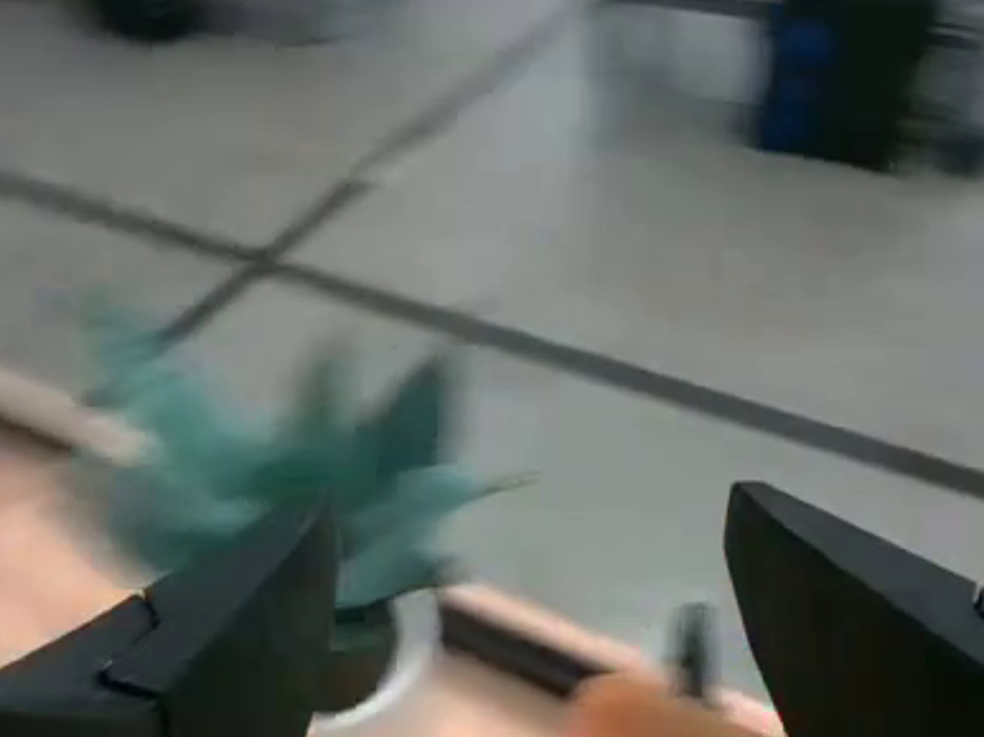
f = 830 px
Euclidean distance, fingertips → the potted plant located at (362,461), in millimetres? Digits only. 216
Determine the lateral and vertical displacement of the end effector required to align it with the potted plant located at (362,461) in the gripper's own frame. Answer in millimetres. left: 54, down: 81
